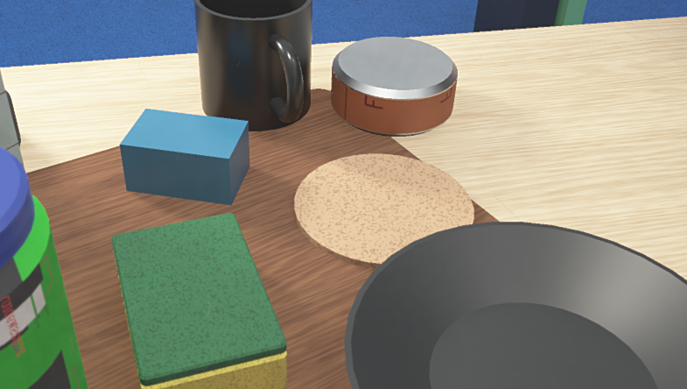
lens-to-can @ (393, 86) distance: 50.2 cm.
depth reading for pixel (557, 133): 53.2 cm.
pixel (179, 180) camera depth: 44.9 cm.
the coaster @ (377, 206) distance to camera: 45.2 cm.
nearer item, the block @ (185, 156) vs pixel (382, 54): The block @ (185, 156).
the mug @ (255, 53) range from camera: 48.3 cm.
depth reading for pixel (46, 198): 45.1 cm.
